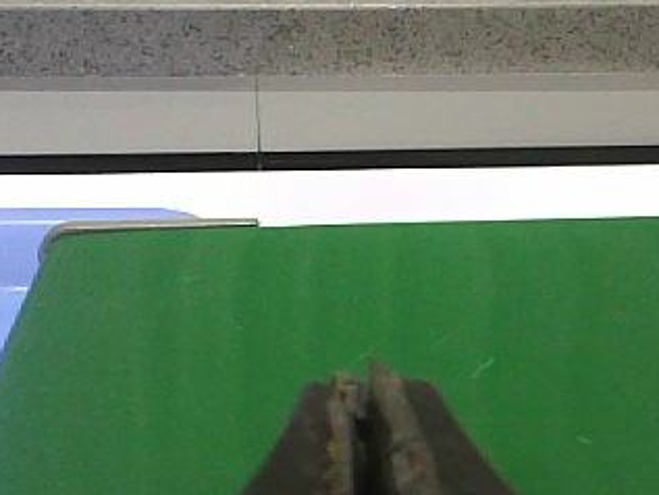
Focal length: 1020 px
Depth-wise, how much farther is pixel column 271, row 335 than pixel column 304, row 489?
=> 22.4 cm.
For this image, determine the depth of pixel column 233, row 167.
=> I'd estimate 57.4 cm.
Find the distance between pixel column 233, row 167 and pixel column 271, row 335.
=> About 26.8 cm, straight-line.
Report the point-to-point distance between pixel column 80, row 3 and pixel column 312, row 57.
=> My estimate is 12.1 cm.
Is pixel column 194, row 479 nearer the camera than pixel column 312, row 57 is? Reply YES or NO.
=> YES
Tell me which of pixel column 597, row 437 and pixel column 80, row 3 sits nearer to the lens.
=> Pretty sure it's pixel column 597, row 437.
Straight-line distance, pixel column 304, row 489 to pixel column 194, row 479?
=> It comes to 17.8 cm.
